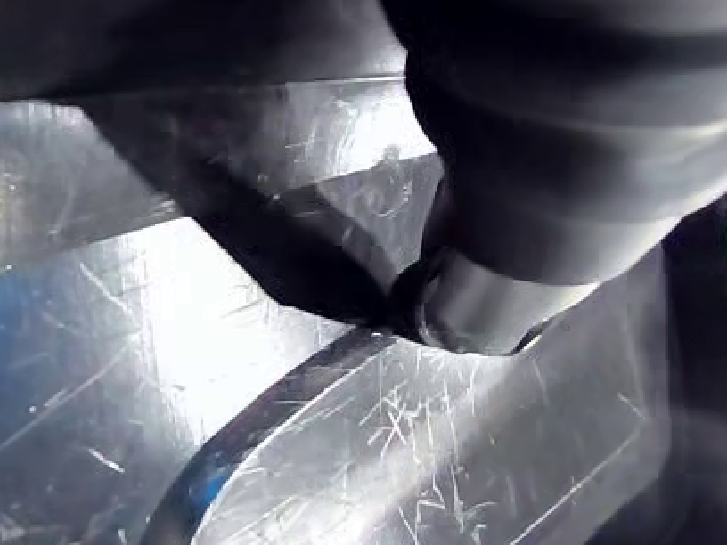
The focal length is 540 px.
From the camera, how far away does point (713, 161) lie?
0.089 metres

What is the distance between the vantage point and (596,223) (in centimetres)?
9.4

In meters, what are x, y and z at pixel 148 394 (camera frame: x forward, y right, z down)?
(0.085, -0.035, 0.020)

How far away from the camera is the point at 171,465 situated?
8.9 cm

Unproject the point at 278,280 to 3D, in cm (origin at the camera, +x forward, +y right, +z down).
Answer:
(10.0, -1.6, 0.1)

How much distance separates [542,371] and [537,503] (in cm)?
3.7

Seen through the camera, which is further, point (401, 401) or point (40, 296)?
point (401, 401)

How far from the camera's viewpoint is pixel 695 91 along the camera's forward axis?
2.97 inches

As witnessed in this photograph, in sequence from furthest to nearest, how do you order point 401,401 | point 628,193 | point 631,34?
1. point 401,401
2. point 628,193
3. point 631,34

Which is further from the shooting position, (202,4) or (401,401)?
(401,401)

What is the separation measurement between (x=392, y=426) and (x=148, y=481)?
5.1 centimetres

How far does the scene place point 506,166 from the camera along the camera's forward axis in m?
0.090

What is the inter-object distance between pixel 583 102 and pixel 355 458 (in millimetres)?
78

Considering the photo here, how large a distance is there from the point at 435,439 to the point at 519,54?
0.286ft

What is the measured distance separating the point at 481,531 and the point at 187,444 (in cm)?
8.7

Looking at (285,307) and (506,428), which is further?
(506,428)

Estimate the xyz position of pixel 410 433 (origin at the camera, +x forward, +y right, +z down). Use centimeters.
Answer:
(12.4, 1.0, 3.5)

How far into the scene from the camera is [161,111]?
89 mm

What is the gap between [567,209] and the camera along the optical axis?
0.093 meters

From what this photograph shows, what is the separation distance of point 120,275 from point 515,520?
12.8 centimetres

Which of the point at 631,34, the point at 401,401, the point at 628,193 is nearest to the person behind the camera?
the point at 631,34

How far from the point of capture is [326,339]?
108 mm

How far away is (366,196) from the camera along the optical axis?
0.117 meters
